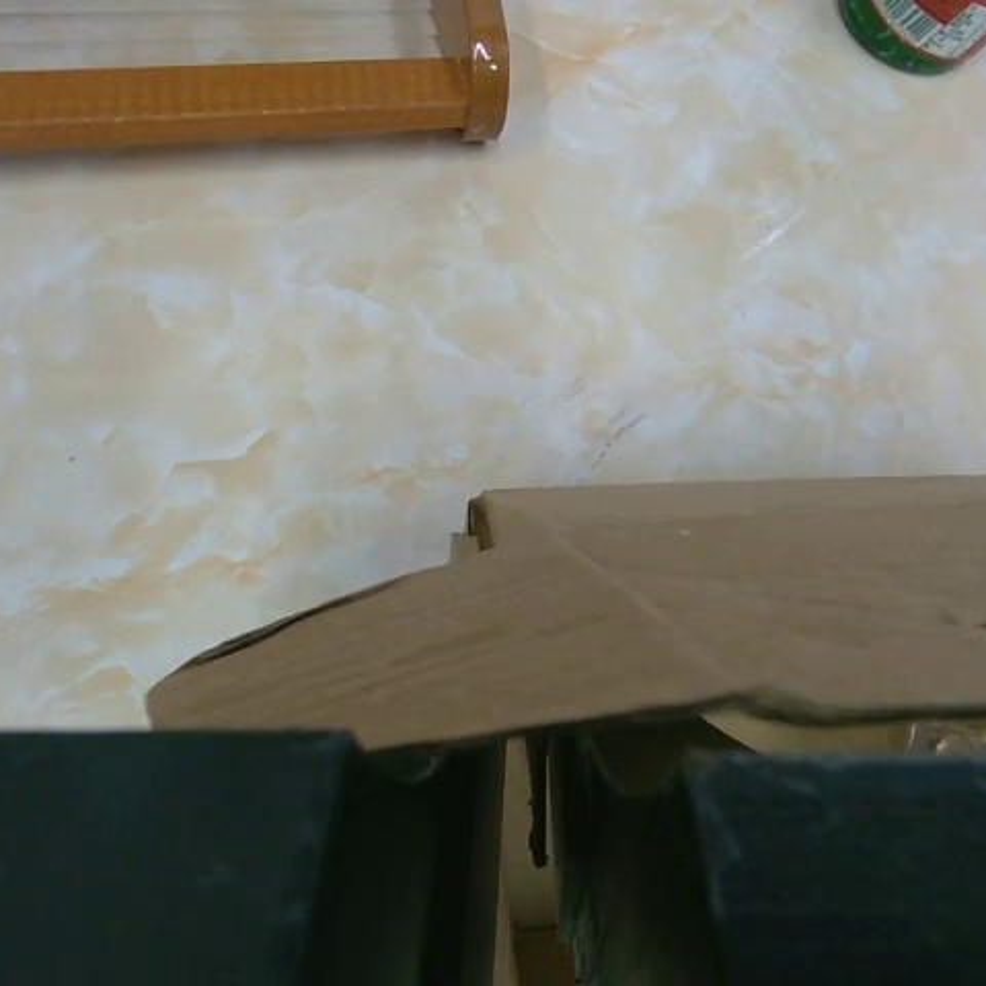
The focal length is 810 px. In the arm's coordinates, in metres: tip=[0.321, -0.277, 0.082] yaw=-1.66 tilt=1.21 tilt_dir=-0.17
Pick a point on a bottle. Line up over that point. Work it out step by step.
Bottle: at (913, 35)
Going straight down, the gripper lands at: (476, 647)
Gap right in the image ≈ 0.146 m
Gap up in the image ≈ 0.212 m
Image right, in the arm's axes = (cos(yaw), sin(yaw)) = (cos(-1.66), sin(-1.66)) = (-0.089, -0.996)
Image up, in the arm's axes = (-sin(yaw), cos(yaw)) = (0.996, -0.089)
Move = gap right × image right + gap up × image up = 0.146 × (-0.089, -0.996) + 0.212 × (0.996, -0.089) = (0.198, -0.164) m
Target = tip + move = (0.321, -0.277) + (0.198, -0.164) = (0.519, -0.441) m
Length of the move = √(0.198² + (-0.164)²) = 0.257 m
Already lined up (within 0.02 m)? 0.257 ≥ 0.02, so no
